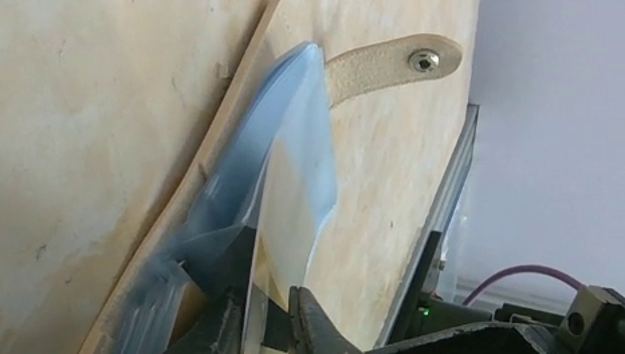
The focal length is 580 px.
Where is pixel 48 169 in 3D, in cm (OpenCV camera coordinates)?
(-4.6, -0.1, 9.7)

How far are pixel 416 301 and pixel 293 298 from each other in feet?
1.196

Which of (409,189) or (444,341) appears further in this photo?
(409,189)

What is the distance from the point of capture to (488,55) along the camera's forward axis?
67.1cm

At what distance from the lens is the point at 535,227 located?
2.521ft

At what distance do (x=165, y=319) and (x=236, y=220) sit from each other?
3.1cm

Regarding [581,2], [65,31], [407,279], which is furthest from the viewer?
[581,2]

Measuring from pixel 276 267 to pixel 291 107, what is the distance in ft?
0.148

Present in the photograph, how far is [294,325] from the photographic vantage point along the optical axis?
0.400 ft

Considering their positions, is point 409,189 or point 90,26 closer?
point 90,26

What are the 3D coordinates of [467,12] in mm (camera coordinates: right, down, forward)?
(127, -135, 507)

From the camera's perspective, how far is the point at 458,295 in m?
0.866

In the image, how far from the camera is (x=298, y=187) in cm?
17.6

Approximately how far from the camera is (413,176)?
42.2 cm

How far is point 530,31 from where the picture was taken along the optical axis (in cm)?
64.0

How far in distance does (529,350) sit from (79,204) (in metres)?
0.119

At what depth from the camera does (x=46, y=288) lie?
0.328ft

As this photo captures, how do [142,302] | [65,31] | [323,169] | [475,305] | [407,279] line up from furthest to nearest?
1. [475,305]
2. [407,279]
3. [323,169]
4. [142,302]
5. [65,31]

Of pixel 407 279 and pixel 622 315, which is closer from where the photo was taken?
pixel 622 315

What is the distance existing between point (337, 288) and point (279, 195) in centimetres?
13.9

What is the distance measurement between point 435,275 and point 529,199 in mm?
263

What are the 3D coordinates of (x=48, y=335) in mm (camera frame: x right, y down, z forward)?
(-49, 30, 103)

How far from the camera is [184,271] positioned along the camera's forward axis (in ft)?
0.422
